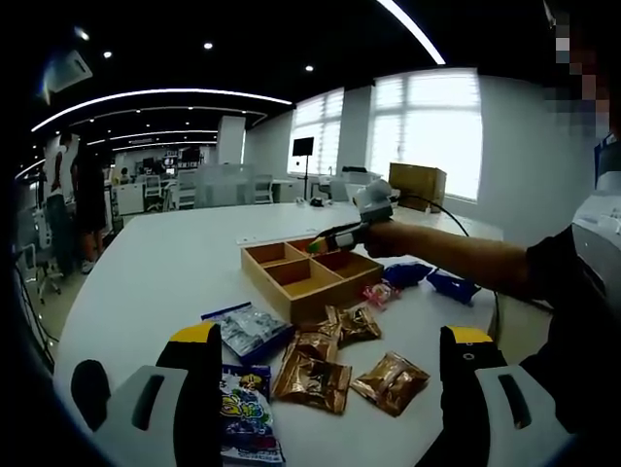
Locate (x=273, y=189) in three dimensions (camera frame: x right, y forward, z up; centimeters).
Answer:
(-67.9, 363.2, 80.2)

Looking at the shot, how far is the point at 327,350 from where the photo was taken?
0.202 m

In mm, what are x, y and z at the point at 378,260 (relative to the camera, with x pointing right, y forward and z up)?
(177, 511, -70)

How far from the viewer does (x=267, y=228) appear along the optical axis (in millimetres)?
730

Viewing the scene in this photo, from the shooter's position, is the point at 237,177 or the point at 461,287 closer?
the point at 461,287

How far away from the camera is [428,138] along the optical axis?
215.0cm

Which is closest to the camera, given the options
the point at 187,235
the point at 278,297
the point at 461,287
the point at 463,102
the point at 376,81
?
the point at 278,297

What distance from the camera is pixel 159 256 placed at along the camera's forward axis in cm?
42.2

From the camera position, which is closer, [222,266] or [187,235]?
[222,266]

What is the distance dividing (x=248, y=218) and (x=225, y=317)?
2.159ft

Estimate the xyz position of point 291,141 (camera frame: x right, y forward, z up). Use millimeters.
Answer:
(-504, 4627, 2234)

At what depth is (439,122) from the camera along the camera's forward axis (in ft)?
6.411

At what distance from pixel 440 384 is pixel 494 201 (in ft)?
7.940

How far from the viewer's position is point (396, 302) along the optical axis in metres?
0.329

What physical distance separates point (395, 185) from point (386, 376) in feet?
6.057

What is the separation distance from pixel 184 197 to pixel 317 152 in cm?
270.2

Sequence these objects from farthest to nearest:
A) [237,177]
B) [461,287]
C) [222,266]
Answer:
[237,177] > [222,266] > [461,287]

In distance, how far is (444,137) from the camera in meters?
1.958

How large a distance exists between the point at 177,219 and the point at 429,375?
3.204ft

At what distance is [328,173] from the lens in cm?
377.2

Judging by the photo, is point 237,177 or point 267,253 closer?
point 267,253

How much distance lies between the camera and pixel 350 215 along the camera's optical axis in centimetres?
107.6

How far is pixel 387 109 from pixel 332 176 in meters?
1.444
